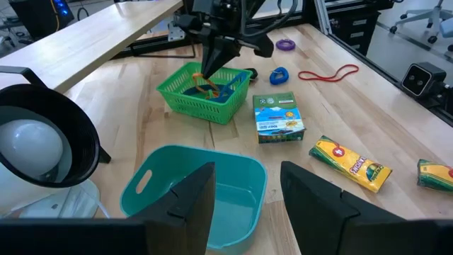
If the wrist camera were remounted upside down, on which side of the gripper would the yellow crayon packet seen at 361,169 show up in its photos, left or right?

Left

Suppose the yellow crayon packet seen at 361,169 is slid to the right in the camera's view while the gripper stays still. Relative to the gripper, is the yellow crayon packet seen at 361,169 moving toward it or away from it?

Away from it

